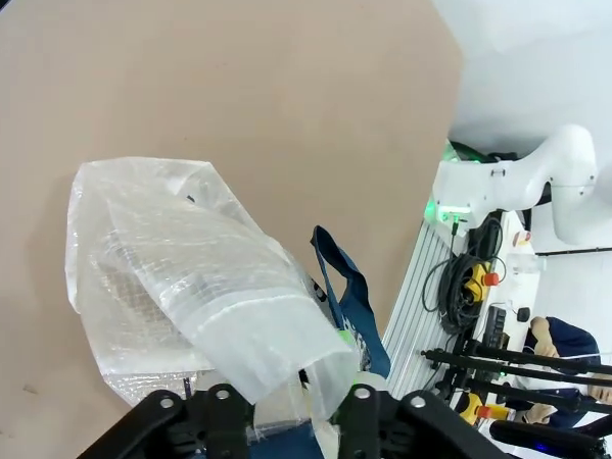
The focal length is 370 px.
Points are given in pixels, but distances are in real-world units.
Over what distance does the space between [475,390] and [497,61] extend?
3.284ft

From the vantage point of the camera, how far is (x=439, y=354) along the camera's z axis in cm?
79.5

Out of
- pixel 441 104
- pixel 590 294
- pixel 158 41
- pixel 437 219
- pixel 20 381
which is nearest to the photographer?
pixel 20 381

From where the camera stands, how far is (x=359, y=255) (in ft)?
1.534

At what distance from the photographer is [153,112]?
29.9cm

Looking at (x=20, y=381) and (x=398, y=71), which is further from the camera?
(x=398, y=71)

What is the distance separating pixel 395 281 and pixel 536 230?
5.634 ft

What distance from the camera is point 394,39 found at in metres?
0.517

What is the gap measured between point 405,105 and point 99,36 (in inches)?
16.94

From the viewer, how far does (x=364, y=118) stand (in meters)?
0.471

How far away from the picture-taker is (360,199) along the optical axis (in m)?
0.468

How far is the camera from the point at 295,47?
0.396 meters

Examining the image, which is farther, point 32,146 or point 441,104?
point 441,104

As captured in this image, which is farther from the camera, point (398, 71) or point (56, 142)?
point (398, 71)

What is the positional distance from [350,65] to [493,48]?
83.8 cm

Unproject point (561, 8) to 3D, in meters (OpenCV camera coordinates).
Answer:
(0.712, -0.619, 0.714)

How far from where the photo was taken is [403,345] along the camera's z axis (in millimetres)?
750

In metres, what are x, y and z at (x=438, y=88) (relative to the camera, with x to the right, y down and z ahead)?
(0.239, -0.255, 0.605)

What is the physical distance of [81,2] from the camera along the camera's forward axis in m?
0.240

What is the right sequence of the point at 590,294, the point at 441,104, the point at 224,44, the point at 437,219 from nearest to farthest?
the point at 224,44
the point at 441,104
the point at 437,219
the point at 590,294

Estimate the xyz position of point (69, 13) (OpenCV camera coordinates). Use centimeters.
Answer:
(-20.3, -19.0, 23.6)

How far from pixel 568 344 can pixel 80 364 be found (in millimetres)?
1465

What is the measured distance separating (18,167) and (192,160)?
0.512ft
